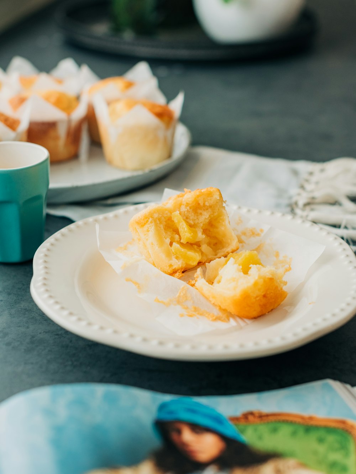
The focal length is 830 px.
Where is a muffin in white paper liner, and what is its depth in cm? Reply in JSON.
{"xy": [189, 299], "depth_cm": 50.8}
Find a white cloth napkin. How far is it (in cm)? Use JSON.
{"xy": [214, 173], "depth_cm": 74.2}
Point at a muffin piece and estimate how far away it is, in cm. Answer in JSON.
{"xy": [184, 231], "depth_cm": 54.3}
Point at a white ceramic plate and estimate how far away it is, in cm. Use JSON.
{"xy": [108, 175], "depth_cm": 73.0}
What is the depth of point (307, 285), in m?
0.519
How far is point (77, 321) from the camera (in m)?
0.462
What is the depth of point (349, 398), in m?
0.453
